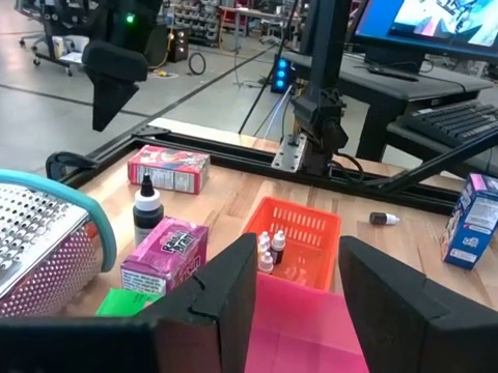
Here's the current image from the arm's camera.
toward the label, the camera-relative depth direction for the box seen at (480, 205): closer
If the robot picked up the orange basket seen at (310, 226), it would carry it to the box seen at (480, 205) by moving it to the right in the frame.
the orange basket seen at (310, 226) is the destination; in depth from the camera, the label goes farther
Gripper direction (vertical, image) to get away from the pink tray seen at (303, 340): up.
